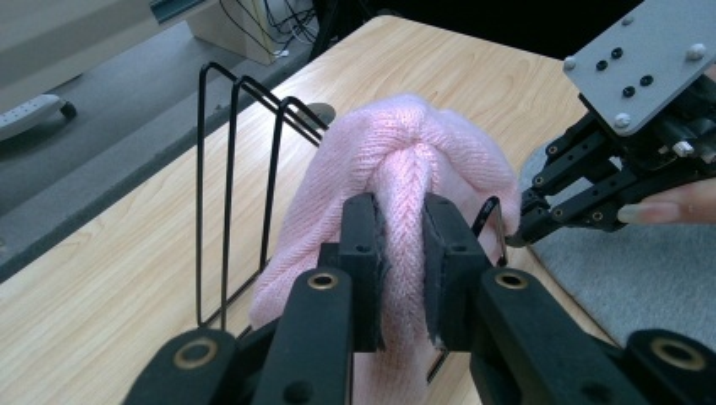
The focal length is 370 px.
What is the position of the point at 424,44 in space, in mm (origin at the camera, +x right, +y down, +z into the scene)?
(92, -220, 508)

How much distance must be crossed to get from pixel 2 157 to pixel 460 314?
1.868 meters

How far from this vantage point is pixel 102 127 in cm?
142.2

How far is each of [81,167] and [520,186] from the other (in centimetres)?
148.3

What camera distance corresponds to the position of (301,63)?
5.250 feet

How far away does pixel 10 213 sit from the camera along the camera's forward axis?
118.3 cm

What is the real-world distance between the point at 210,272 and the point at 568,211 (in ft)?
0.907

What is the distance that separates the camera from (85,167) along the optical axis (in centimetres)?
128.7

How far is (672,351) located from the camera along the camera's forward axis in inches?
2.10

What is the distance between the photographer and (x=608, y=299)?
260mm

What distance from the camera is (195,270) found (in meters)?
0.316

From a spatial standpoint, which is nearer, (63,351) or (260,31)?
(63,351)

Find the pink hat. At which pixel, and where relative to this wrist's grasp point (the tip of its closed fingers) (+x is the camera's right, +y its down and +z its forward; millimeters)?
[406, 194], offset (3, -10, -16)

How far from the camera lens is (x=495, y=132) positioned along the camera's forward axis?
387 millimetres

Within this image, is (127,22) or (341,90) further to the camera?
(127,22)

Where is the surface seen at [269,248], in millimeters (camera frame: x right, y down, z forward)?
(-78, 41, 323)

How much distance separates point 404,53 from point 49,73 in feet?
3.573

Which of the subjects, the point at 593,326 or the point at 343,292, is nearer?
the point at 343,292
